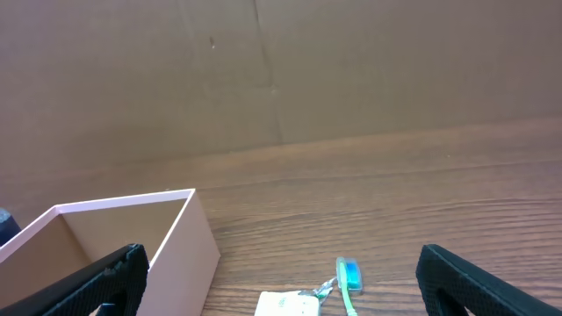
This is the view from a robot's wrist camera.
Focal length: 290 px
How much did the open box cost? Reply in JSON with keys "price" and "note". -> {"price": null, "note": "can't tell the price from the photo"}
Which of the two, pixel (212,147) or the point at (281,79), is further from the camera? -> pixel (212,147)
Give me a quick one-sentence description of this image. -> A wrist-camera view shows an open box at the left of a wood-grain surface, a few small white and blue items near the bottom, dark gripper fingers at the lower edges and a plain brownish backdrop.
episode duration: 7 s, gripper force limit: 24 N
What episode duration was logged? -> The logged episode duration is 7 s.
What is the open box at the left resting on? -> The open box is resting on a wood-grain surface.
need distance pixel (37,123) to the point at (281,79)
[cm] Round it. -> 62 centimetres
